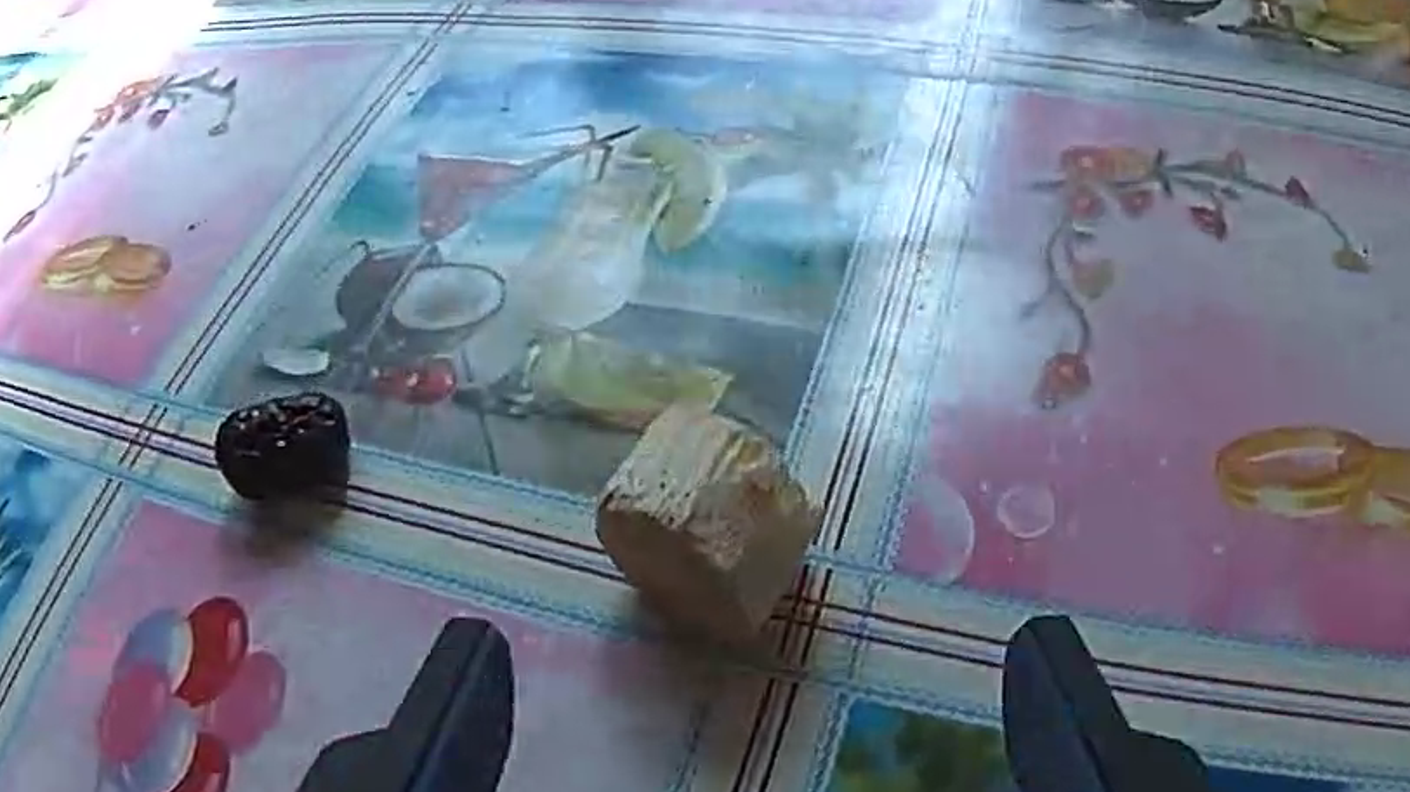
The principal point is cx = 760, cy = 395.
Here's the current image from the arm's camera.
how far is the pale chunk from the camera along each axis (x right, y down, z forward)? give three numbers in m.
-0.006, 0.020, 0.144
What are the camera-frame x, y, z coordinates of the dark date, in m? The axes are x right, y down, z forward.
-0.085, 0.012, 0.180
